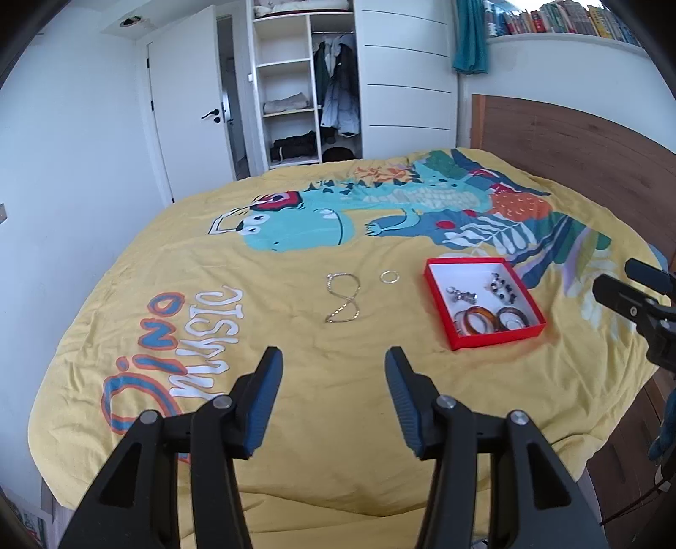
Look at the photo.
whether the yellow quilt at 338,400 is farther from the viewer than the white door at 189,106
Nope
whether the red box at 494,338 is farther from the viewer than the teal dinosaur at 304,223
Nope
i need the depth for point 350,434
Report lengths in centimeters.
28.8 cm
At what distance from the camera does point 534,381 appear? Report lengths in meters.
0.296 m
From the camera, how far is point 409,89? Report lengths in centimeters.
131.7 cm
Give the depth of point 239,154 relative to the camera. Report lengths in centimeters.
176.7 cm
